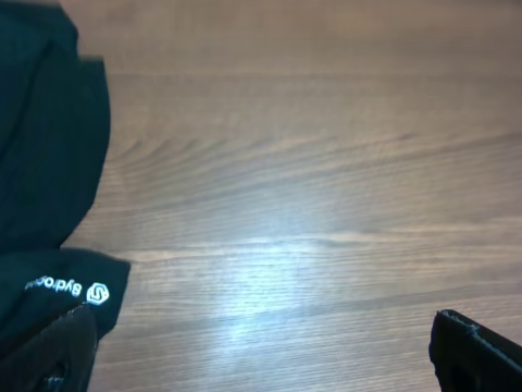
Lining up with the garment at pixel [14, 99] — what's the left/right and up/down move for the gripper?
left: 26.3 centimetres, up: 0.2 centimetres

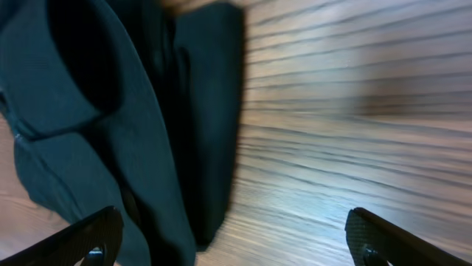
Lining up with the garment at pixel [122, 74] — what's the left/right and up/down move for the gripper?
left: 6.2 centimetres, up: 4.5 centimetres

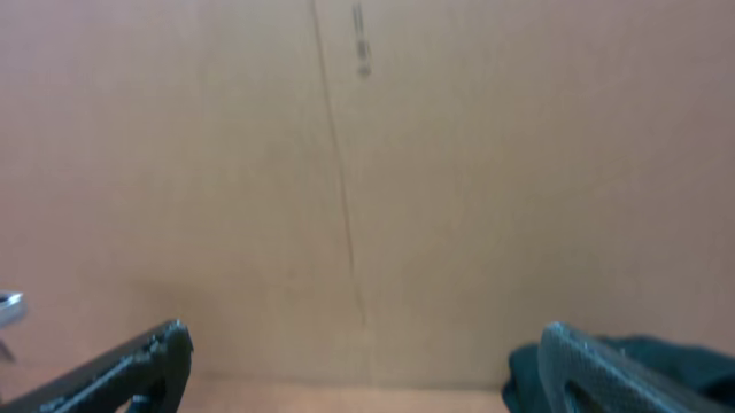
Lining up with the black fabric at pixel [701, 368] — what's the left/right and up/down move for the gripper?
right: 28.5 centimetres, down: 18.6 centimetres

